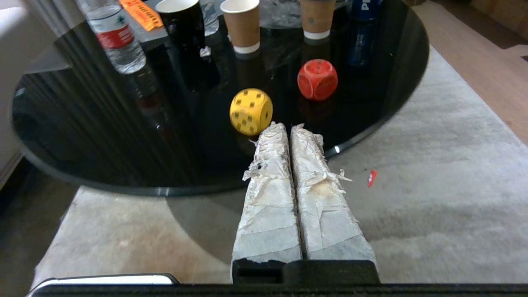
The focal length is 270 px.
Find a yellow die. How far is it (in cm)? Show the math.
Pixel: (251, 111)
Edge pixels: (234, 127), (268, 95)
Span in pixels = sqrt((268 - 234)**2 + (127 - 95)**2) = 47 px
Physical span ~ 7.2 cm
Distance = focal length * physical span / span in pixels = 270 * 7.2 / 47 = 41.4 cm
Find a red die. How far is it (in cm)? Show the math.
Pixel: (317, 79)
Edge pixels: (315, 100), (319, 59)
Span in pixels = sqrt((319 - 315)**2 + (100 - 59)**2) = 41 px
Physical span ~ 6.9 cm
Distance = focal length * physical span / span in pixels = 270 * 6.9 / 41 = 45.4 cm
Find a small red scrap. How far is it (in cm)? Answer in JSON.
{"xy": [371, 178], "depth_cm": 83.8}
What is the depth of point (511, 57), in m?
1.16
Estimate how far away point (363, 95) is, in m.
0.45
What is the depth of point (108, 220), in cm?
85.1
